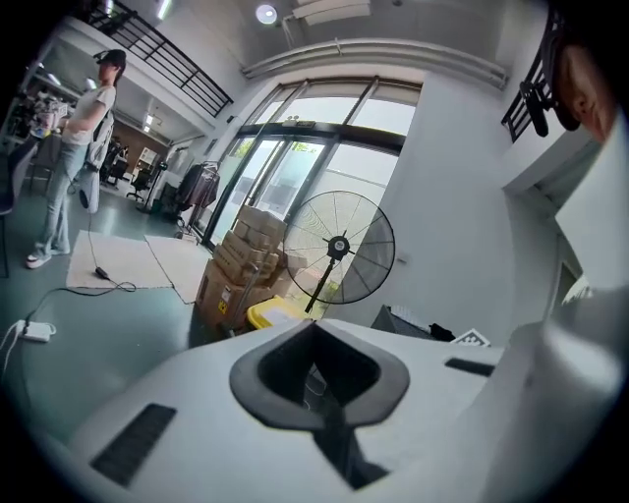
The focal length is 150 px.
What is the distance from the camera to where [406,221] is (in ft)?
3.801

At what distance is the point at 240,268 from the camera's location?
3.229 ft

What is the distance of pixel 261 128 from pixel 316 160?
184.4cm

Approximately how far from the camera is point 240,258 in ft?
3.306

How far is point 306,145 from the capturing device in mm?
2153

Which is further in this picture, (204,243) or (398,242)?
(204,243)

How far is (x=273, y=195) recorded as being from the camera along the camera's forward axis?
7.107 ft

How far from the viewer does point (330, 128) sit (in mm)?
1938

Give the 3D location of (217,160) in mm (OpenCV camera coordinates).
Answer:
(-2367, -2192, 2960)

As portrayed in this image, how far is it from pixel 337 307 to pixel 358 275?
0.415 meters

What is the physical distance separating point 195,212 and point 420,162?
165.98 inches

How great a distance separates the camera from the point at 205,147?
2.952 m

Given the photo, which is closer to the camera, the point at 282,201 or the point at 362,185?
the point at 362,185

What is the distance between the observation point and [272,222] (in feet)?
3.545

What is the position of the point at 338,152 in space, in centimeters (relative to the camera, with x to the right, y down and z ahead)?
(36.6, -142.4, 194.3)

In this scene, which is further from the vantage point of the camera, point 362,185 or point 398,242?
point 362,185

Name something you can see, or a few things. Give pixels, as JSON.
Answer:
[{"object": "person", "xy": [79, 146]}]

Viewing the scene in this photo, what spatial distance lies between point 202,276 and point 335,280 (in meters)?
1.148
